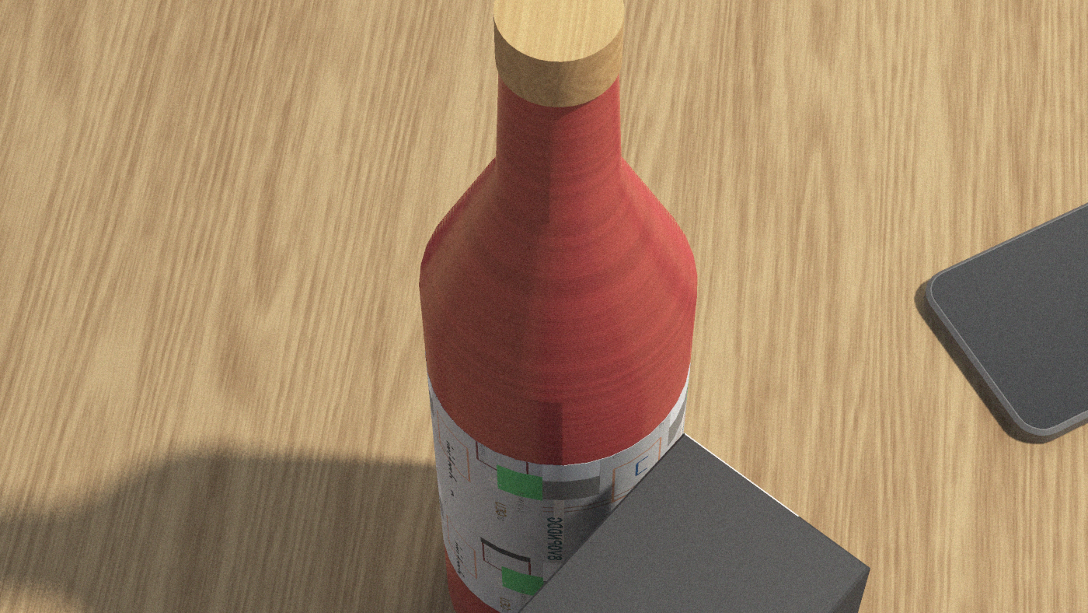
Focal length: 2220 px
the bottle @ (551, 314) depth value ... 0.57 metres
farthest of point (870, 36) and point (499, 325) ... point (870, 36)
shallower of point (685, 355) and point (671, 164) ... point (685, 355)
point (417, 1) camera range ... 0.90 metres
Euclidean the bottle @ (551, 314)–point (909, 186) ... 0.31 metres
point (909, 186) observed depth ... 0.85 metres
camera-to-point (47, 422) distance ... 0.80 metres
